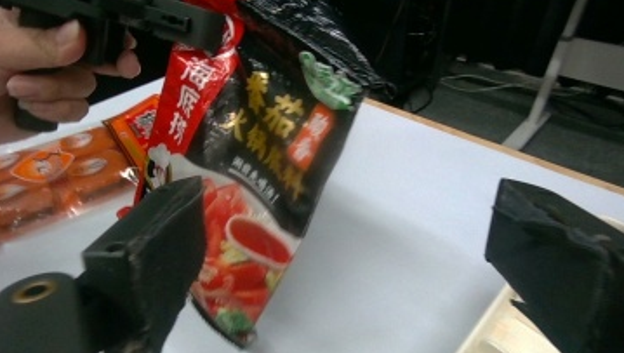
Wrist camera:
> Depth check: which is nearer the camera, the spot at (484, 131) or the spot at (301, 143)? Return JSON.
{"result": "spot at (301, 143)"}
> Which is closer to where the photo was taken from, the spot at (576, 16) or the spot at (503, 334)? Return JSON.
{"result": "spot at (503, 334)"}
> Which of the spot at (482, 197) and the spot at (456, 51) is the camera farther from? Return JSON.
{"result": "spot at (456, 51)"}
